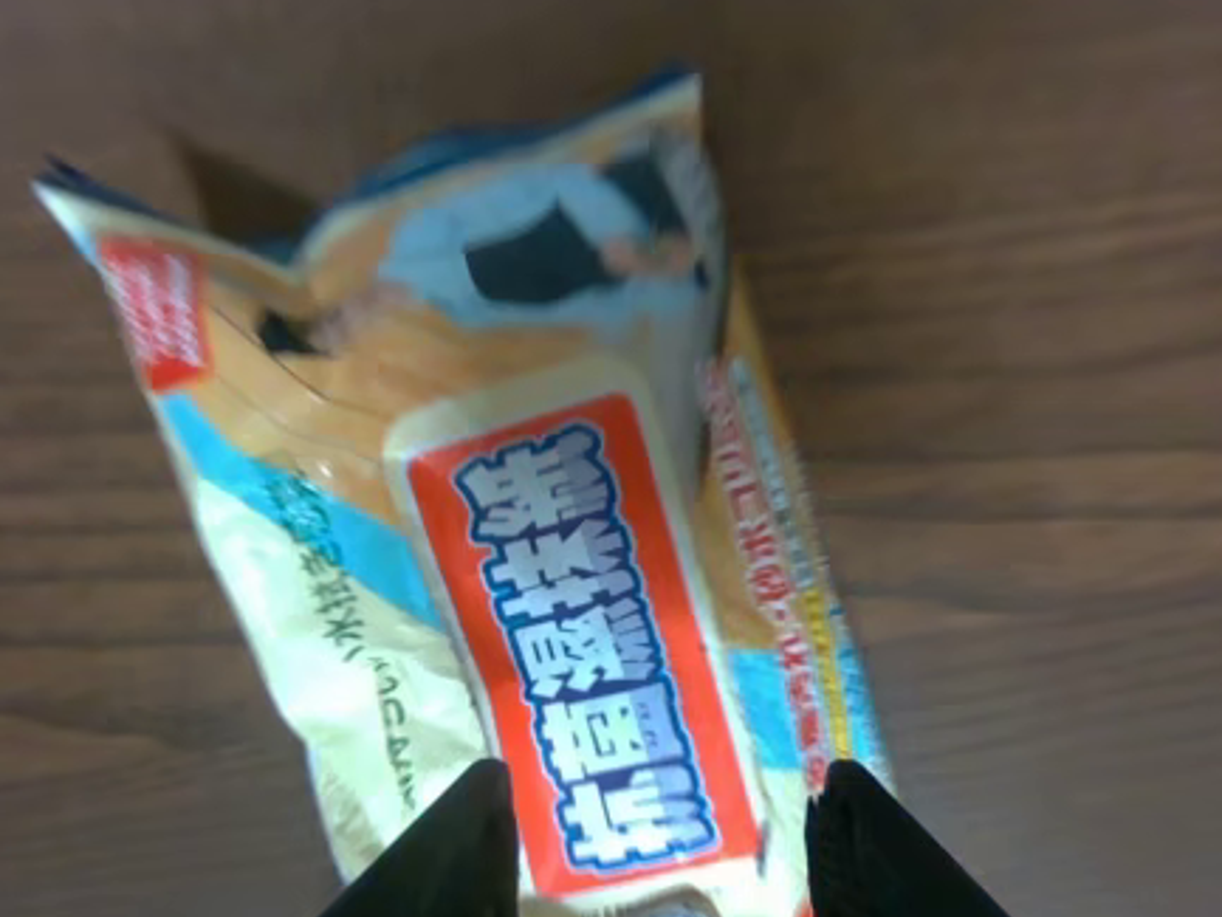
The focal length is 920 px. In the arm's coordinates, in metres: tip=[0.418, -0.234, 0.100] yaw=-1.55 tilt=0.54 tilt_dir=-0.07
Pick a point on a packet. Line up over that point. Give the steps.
Packet: at (458, 390)
Where the gripper would land: (630, 719)
Error right in the picture ≈ -0.030 m
Error up in the picture ≈ 0.055 m
Picture right, in the arm's axes = (cos(yaw), sin(yaw)) = (cos(-1.55), sin(-1.55)) = (0.021, -1.000)
Picture up, in the arm's axes = (-sin(yaw), cos(yaw)) = (1.000, 0.021)
Move = error right × picture right + error up × picture up = -0.030 × (0.021, -1.000) + 0.055 × (1.000, 0.021) = (0.054, 0.031) m
Goal = tip + move = (0.418, -0.234) + (0.054, 0.031) = (0.472, -0.203) m
Distance to move = √(0.054² + 0.031²) = 0.062 m
Lined up to begin with (within 0.02 m)? 0.062 ≥ 0.02, so no
